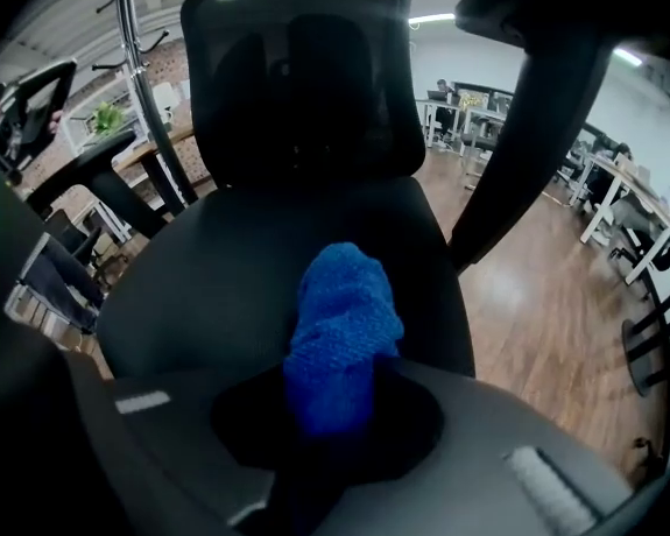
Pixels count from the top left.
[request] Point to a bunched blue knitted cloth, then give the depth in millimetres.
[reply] [344, 316], 88 mm
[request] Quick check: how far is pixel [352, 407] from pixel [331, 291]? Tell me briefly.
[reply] Roughly 59 mm in a straight line.
